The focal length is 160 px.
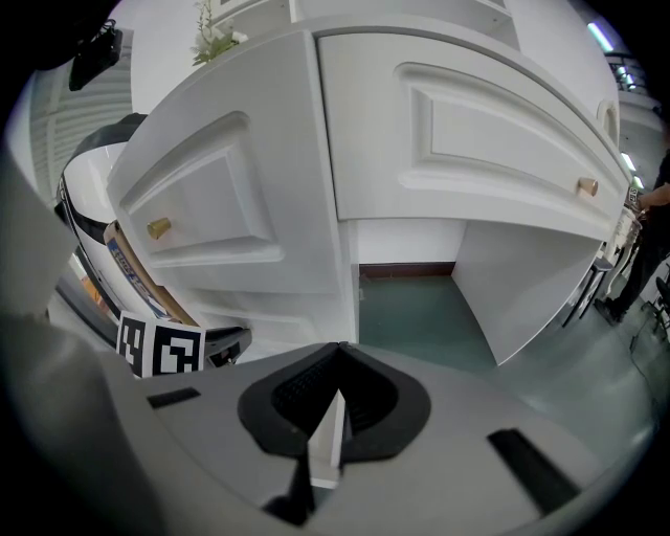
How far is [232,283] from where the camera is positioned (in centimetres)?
16.5

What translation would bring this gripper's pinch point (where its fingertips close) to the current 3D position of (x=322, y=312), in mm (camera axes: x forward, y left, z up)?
(99, 16, -7)

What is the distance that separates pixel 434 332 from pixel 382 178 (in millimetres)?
750

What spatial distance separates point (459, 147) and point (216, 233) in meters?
0.214

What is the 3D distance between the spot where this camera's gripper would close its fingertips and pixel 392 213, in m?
0.107

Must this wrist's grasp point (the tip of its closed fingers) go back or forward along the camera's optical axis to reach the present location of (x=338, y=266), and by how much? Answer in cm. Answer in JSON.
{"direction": "forward", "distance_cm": 3.4}

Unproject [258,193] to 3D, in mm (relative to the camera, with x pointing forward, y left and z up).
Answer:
(106, 62, 57)

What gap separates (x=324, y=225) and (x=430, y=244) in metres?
0.825

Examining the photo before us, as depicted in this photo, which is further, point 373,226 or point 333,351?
point 373,226

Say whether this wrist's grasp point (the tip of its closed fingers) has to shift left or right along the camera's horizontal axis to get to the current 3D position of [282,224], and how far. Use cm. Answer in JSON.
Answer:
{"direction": "left", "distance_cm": 3.9}

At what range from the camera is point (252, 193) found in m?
0.106

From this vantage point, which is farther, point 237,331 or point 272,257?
point 237,331

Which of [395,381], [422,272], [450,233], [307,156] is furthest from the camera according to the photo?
[422,272]

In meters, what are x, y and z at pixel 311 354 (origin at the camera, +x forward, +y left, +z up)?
(0.089, 0.017, -0.053)

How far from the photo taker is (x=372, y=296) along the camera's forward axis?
0.834 meters

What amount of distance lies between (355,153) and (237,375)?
14.8cm

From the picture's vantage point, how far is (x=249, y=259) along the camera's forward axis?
0.143 m

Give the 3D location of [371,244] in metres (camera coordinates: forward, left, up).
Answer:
(0.807, -0.162, 0.119)

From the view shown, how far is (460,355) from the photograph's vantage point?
522 millimetres

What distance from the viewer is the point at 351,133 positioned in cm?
8.7

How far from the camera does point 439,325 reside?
648 millimetres

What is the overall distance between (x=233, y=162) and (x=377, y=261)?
2.719ft

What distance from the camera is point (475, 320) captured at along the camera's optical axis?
0.620 meters

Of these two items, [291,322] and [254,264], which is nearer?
[254,264]

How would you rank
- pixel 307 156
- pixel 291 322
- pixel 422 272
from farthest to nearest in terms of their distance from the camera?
pixel 422 272 > pixel 291 322 > pixel 307 156

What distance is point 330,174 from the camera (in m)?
0.101

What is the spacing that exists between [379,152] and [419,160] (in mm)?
30
